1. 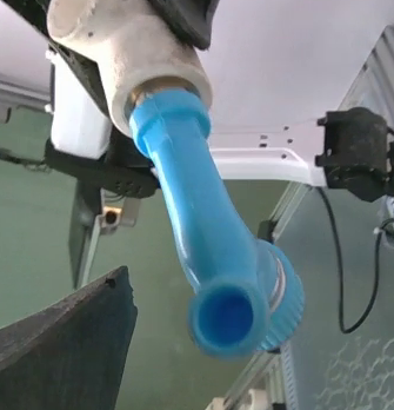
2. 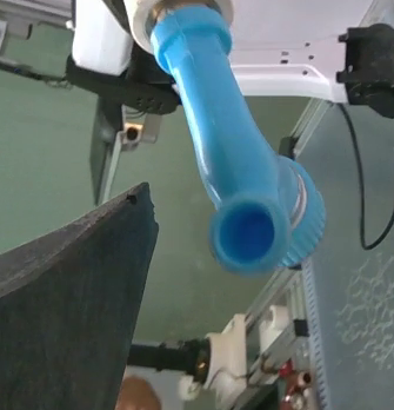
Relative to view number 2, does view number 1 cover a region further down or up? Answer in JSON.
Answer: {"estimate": "up"}
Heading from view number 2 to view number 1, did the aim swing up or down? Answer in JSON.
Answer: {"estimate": "up"}
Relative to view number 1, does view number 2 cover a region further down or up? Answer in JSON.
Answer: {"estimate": "down"}
